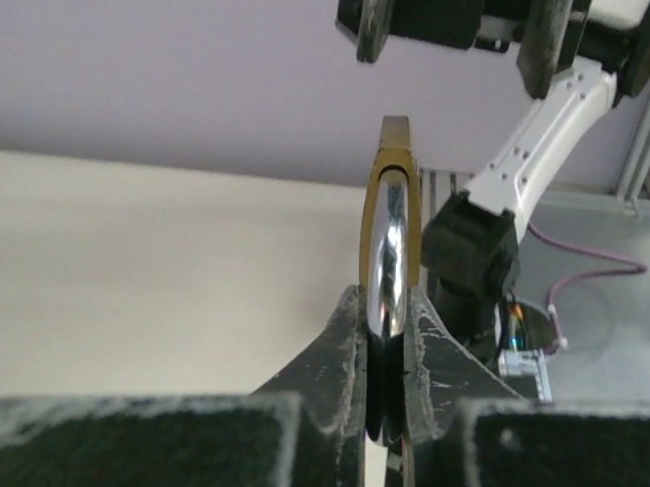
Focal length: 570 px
distance from camera to pixel [629, 230]? [mm] A rough figure will do. Reply in plain English. I'd estimate 729mm.
how far between pixel [577, 85] and pixel [133, 220]
[mm] A rough figure will do. Reply in plain English. About 543mm, straight-line.
What's the z-distance of pixel [272, 205] from the camera? [mm] A rough figure will do. Reply in plain English. Maybe 771mm.
Looking at this photo, what's the depth of pixel [577, 85]? [mm] A rough figure will do. Reply in plain English. I'd estimate 504mm.
depth from camera for pixel [133, 220]
[mm] A rough figure will do. Reply in plain English. 744mm.
